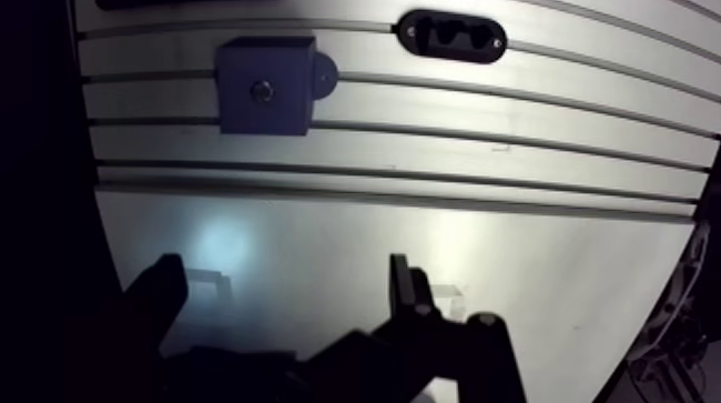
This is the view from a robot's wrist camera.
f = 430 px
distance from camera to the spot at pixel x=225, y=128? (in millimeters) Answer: around 344 millimeters
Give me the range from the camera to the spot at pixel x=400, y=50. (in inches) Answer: around 15.1 inches
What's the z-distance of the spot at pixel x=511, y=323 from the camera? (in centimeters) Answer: around 54.4 centimeters
